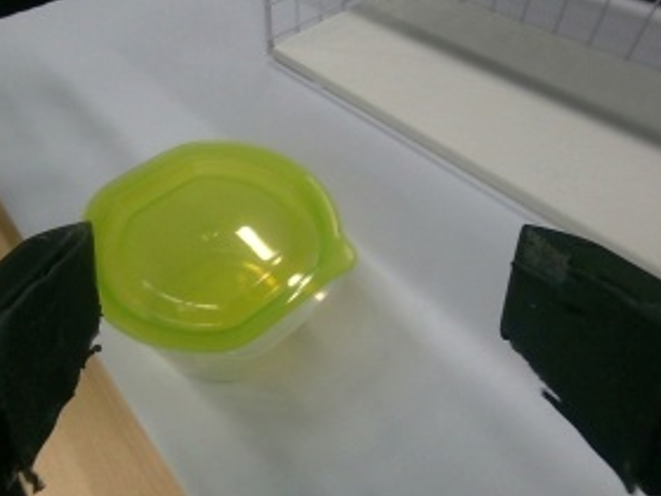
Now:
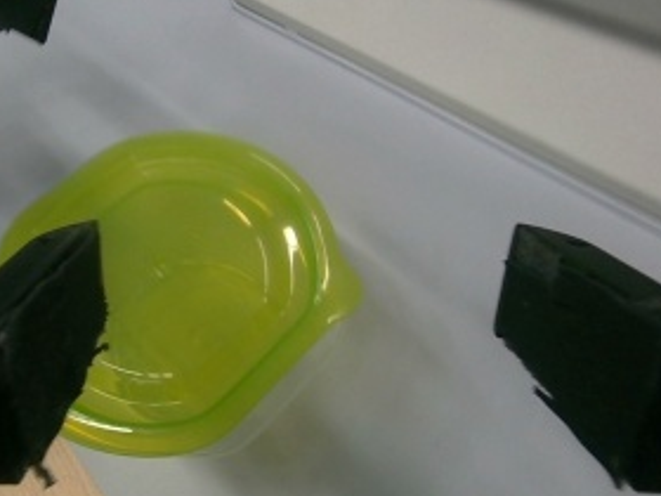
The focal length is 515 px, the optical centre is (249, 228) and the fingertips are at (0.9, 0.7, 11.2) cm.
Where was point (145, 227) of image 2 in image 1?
[195, 208]
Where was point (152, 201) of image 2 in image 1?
[202, 191]
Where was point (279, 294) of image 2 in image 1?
[289, 264]
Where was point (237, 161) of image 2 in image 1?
[272, 167]
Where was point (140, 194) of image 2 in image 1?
[193, 184]
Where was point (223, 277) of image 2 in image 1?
[248, 250]
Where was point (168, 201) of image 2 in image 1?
[215, 192]
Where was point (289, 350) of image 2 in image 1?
[289, 299]
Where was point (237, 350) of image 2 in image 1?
[247, 300]
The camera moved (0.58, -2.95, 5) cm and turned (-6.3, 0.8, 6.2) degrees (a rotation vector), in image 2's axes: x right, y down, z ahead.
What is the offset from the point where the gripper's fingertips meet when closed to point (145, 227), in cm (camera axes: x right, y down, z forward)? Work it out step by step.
Match in image 1: (195, 208)
Lens distortion: small
Corrected for the turn = (195, 208) rotated by (6.3, -0.8, -6.2) degrees = (182, 157)
Parallax in y = 157 - 227 = -70 px
Pixels from centre = 157 - 228 = -71 px
Depth = (focal length * move down - pixels from centre * move ahead) / parallax = (515 * (-2.95) - (-71) * 5) / (-70) = (-1519.25 - (-355)) / (-70) = -1164.25 / (-70) = 16.6 cm
Right of the camera = (x - centre x) * depth / focal length = (145 - 249) * 16.6 / 515 = -3.4 cm
Down from the camera = (y - centre y) * depth / focal length = (227 - 228) * 16.6 / 515 = 0.0 cm
Offset = (right, down, depth) - fingertips = (-3.4, 0.0, 16.6) - (0.9, 0.7, 11.2) = (-4.3, -0.7, 5.4) cm
Would the fingertips close on that exact spot? no
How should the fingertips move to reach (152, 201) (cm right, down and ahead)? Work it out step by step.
Match in image 1: (202, 191)
Lens distortion: small
Corrected for the turn = (202, 191) rotated by (6.3, -0.8, -6.2) degrees = (187, 139)
Parallax in y = 139 - 201 = -62 px
Pixels from centre = 139 - 228 = -89 px
Depth = (focal length * move down - pixels from centre * move ahead) / parallax = (515 * (-2.95) - (-89) * 5) / (-62) = (-1519.25 - (-445)) / (-62) = -1074.25 / (-62) = 17.3 cm
Right of the camera = (x - centre x) * depth / focal length = (152 - 249) * 17.3 / 515 = -3.3 cm
Down from the camera = (y - centre y) * depth / focal length = (201 - 228) * 17.3 / 515 = -0.9 cm
Offset = (right, down, depth) - fingertips = (-3.3, -0.9, 17.3) - (0.9, 0.7, 11.2) = (-4.2, -1.6, 6.1) cm
Would the fingertips close on that exact spot? no
